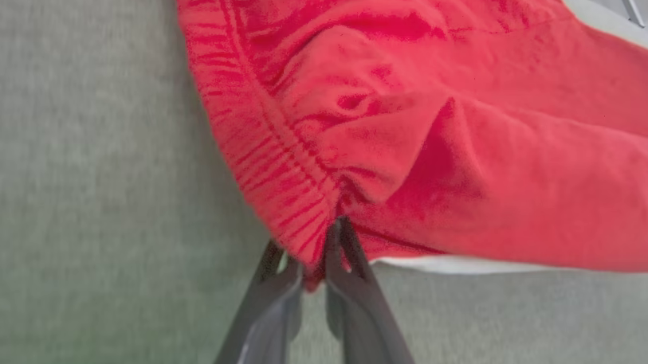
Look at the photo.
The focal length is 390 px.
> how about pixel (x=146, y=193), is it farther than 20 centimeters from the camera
Nope.
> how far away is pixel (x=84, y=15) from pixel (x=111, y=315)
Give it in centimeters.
9 centimeters
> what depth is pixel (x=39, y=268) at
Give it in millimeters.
Around 90 millimeters.
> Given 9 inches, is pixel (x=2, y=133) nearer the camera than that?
Yep.
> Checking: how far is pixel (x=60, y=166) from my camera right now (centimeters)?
10 centimeters from the camera.
